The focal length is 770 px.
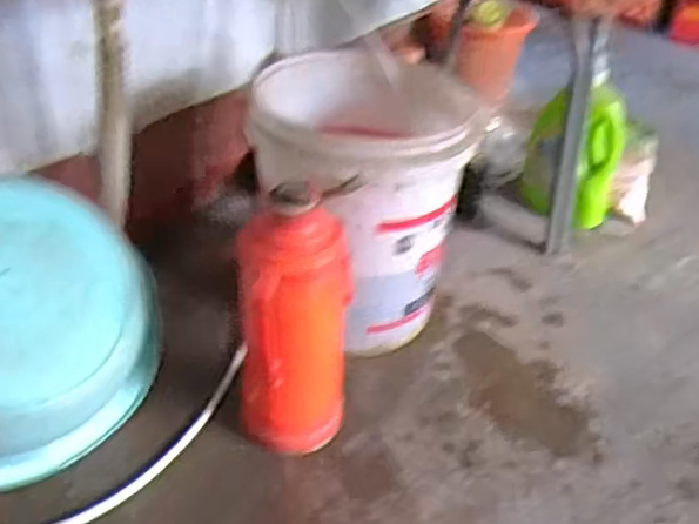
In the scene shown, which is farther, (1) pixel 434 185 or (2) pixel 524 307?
(2) pixel 524 307

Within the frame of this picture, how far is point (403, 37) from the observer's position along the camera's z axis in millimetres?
1624

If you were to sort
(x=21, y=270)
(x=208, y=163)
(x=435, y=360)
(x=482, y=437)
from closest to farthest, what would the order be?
1. (x=21, y=270)
2. (x=482, y=437)
3. (x=435, y=360)
4. (x=208, y=163)

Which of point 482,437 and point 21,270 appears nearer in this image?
point 21,270

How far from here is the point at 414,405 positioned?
1.052 m

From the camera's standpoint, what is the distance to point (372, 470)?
95.9cm

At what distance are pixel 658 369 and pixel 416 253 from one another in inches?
17.62

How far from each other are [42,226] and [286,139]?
0.289 meters

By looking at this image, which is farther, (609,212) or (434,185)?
(609,212)

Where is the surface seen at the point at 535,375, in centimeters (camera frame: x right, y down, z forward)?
(26.7, 16.3, 109.7)

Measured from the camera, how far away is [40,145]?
1055 millimetres

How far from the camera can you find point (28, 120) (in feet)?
3.392

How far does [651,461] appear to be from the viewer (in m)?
1.001

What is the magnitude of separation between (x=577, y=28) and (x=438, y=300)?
475 millimetres

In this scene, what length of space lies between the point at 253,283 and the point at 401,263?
9.90 inches

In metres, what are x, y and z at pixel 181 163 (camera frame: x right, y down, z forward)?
(-0.285, -0.167, 1.327)

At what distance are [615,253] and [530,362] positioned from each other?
416mm

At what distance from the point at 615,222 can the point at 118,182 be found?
0.898 meters

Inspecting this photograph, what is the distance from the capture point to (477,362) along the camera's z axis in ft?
3.691

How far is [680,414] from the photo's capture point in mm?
1094

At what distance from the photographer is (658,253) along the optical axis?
1413mm

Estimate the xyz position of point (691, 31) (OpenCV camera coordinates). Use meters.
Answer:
(0.984, -0.665, 2.167)

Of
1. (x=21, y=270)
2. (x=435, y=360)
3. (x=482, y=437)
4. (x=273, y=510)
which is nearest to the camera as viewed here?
(x=21, y=270)
